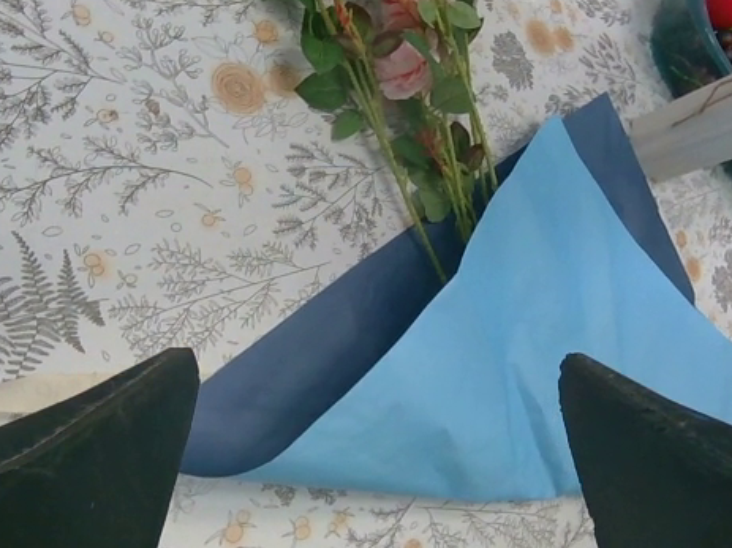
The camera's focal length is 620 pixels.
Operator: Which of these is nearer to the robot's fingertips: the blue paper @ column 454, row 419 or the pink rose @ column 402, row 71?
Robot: The blue paper sits closer.
